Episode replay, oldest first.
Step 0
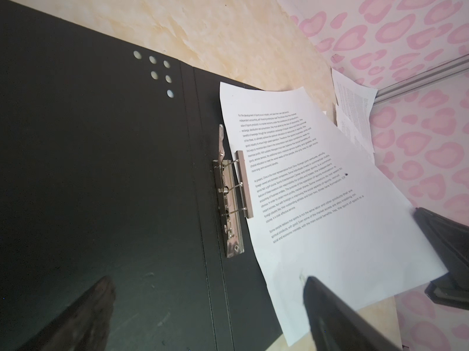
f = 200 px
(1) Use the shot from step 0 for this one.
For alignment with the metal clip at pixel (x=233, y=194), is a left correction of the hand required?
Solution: No.
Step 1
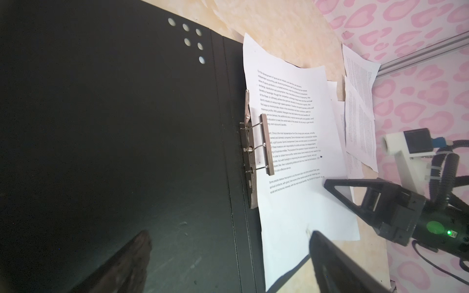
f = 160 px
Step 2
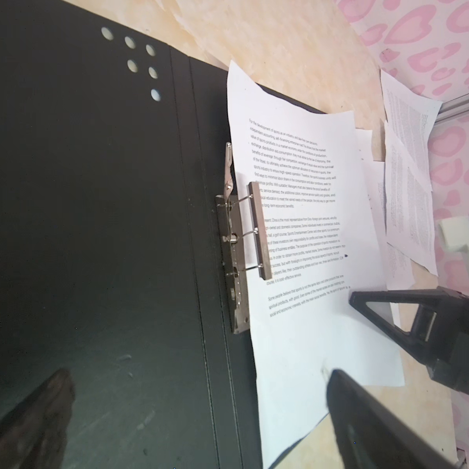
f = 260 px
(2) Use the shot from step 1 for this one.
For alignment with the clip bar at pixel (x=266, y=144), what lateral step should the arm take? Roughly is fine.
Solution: Around 2 inches right.
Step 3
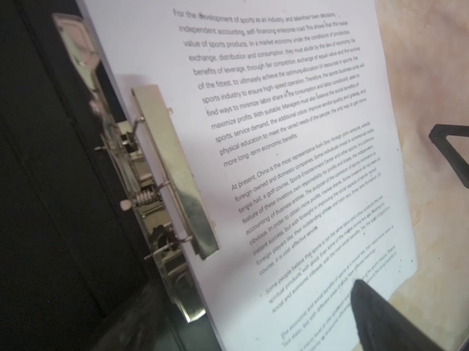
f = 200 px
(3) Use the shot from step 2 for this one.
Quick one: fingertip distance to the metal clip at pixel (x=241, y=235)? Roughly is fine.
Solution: The gap is 5 inches.
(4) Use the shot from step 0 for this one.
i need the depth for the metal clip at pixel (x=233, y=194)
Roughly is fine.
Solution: The metal clip at pixel (x=233, y=194) sits about 9 inches away.
